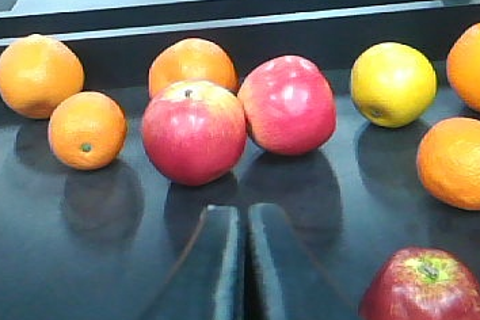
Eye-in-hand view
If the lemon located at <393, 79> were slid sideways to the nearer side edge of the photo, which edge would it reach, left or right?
right

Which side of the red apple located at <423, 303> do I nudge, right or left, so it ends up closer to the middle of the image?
right

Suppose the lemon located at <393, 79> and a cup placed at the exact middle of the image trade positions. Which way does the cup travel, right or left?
right

